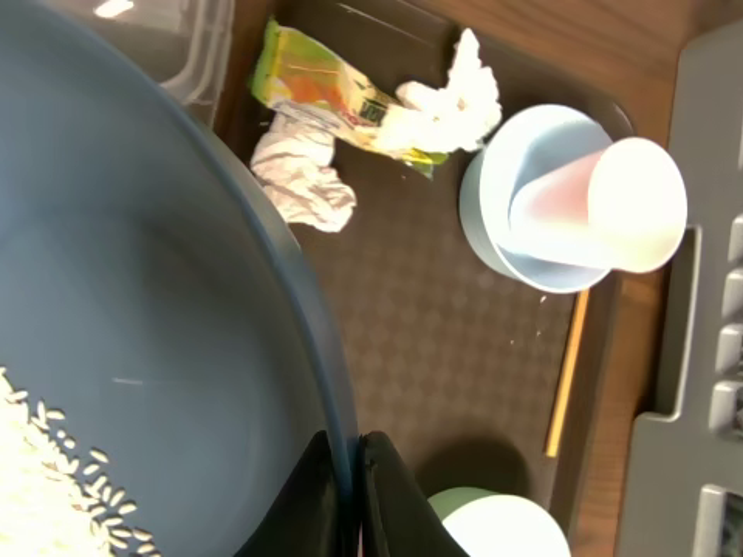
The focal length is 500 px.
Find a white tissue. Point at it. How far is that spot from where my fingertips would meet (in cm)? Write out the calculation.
Where the fingertips would meet: pixel (338, 457), depth ≈ 9.5 cm
White tissue: pixel (315, 201), depth ≈ 28.5 cm
Ahead = object depth - fingertip depth = 28.5 - 9.5 = 19.0 cm
Right of the fingertips ≈ -1.5 cm
Down from the fingertips ≈ -7.7 cm
Straight-line distance = √(ahead² + right² + down²) = √(19.0² + (-1.5)² + (-7.7)²) = 20.6 cm
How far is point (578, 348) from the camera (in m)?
0.374
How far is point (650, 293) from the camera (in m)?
0.402
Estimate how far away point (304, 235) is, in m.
0.315
